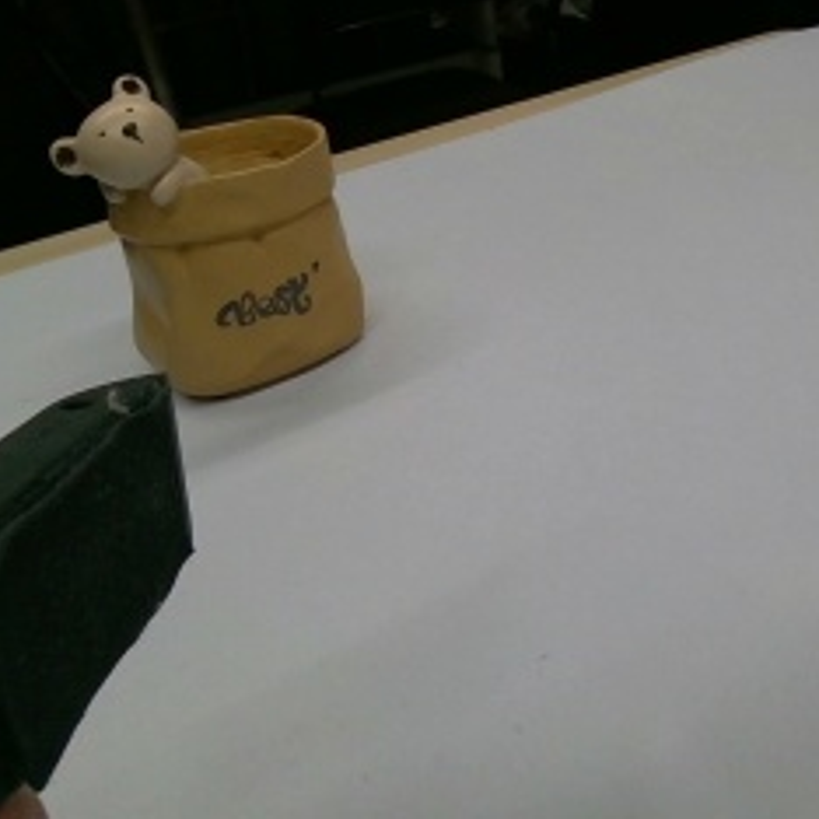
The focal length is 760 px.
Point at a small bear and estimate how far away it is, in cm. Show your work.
Position in the image: (120, 148)
Edges: (102, 186), (169, 119)
Span in pixels = √((169 - 102)² + (186 - 119)²) = 95 px
Physical span ≈ 2.7 cm
Depth = focal length × physical span / span in pixels = 760 × 2.7 / 95 = 21.6 cm
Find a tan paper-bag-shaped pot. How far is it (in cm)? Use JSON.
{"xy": [250, 299], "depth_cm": 25.3}
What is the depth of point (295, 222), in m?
0.252
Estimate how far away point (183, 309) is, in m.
0.249
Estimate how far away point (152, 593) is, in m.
0.084
